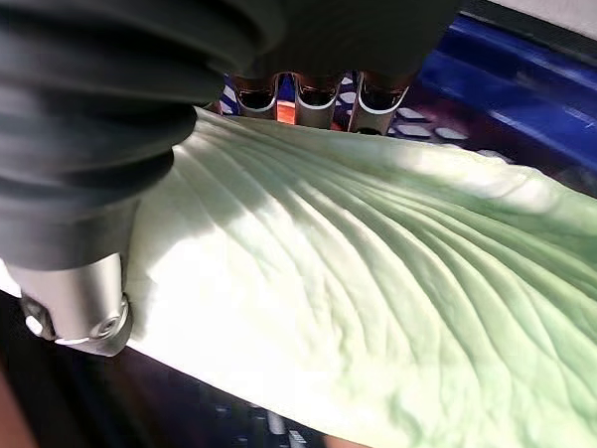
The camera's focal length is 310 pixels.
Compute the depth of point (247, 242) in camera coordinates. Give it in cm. Seen from the camera, point (247, 242) lies at a depth of 8.9 cm.
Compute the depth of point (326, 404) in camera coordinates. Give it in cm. Seen from the camera, point (326, 404) lies at a depth of 9.2 cm.
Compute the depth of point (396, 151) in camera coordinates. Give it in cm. Seen from the camera, point (396, 151) lies at a depth of 10.8 cm.
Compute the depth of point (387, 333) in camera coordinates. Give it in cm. Seen from the camera, point (387, 333) lies at a depth of 8.9 cm.
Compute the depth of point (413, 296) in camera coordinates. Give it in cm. Seen from the camera, point (413, 296) lies at a depth of 9.0 cm.
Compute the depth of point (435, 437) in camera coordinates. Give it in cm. Seen from the camera, point (435, 437) lies at a depth of 8.8 cm.
